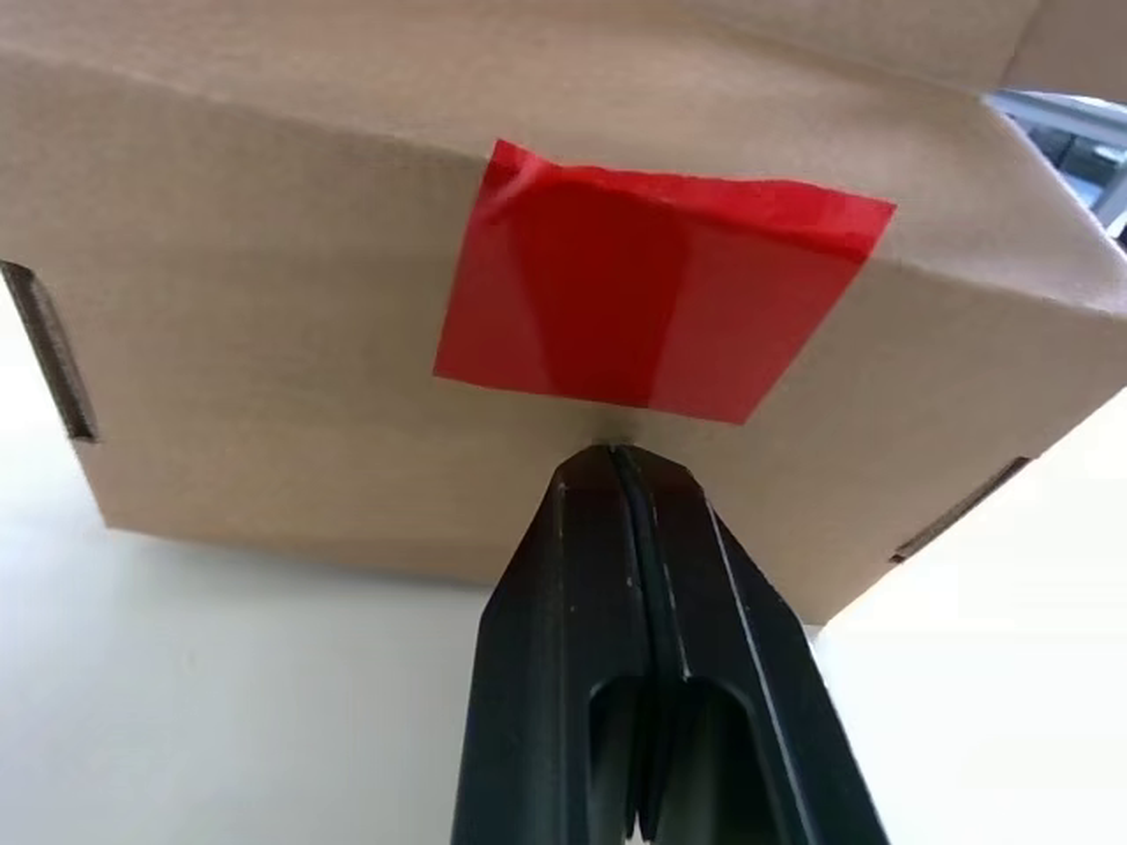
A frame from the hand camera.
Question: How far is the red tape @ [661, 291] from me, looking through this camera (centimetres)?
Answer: approximately 7.3 cm

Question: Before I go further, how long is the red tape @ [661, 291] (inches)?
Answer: approximately 1.6 in

